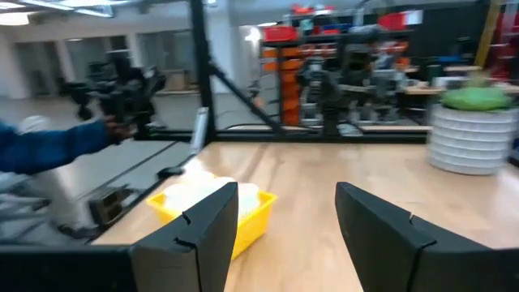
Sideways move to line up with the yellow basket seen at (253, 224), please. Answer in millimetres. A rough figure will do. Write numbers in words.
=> Twenty-one millimetres to the left
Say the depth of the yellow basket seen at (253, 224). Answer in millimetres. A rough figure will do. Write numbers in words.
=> Three hundred thirty-seven millimetres
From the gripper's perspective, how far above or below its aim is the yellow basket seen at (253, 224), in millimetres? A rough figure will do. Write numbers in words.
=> One hundred fifty-four millimetres down
